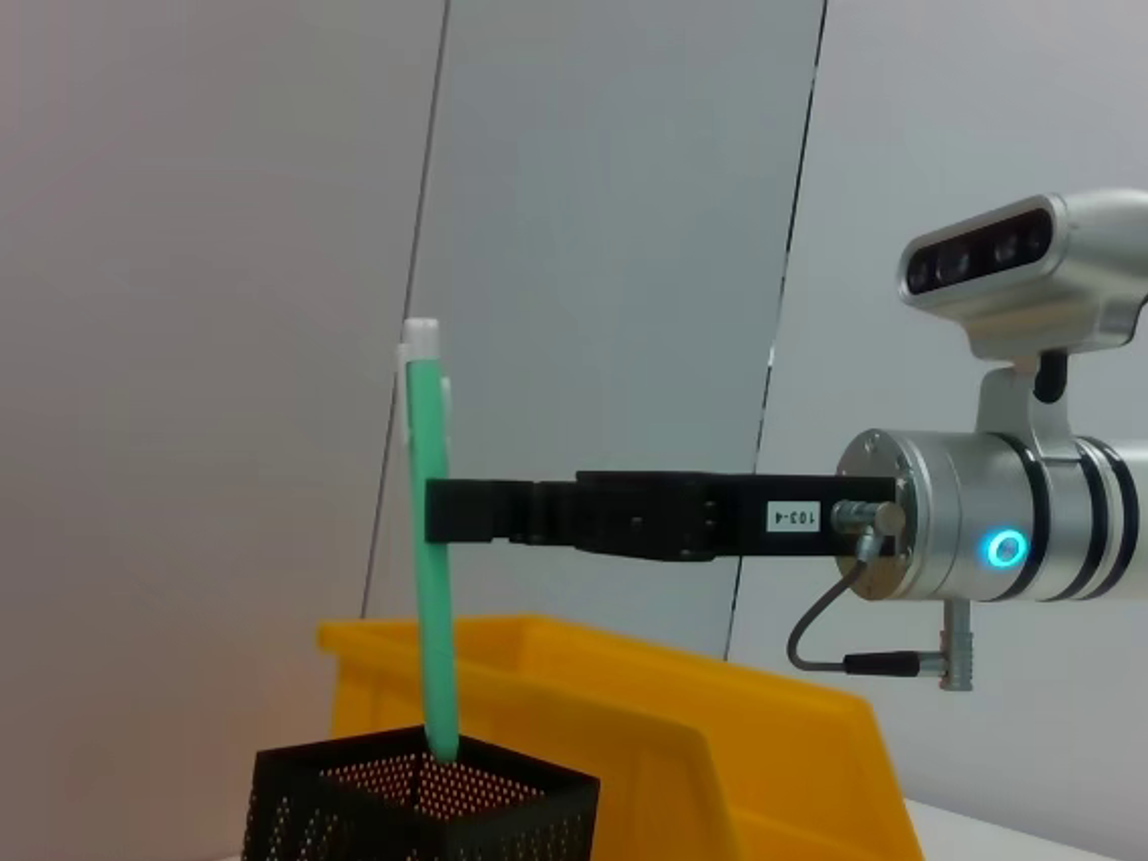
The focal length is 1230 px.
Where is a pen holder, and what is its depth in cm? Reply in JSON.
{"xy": [405, 857], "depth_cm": 31.2}
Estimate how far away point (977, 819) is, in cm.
86.1
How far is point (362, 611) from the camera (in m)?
0.611
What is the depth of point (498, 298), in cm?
66.3
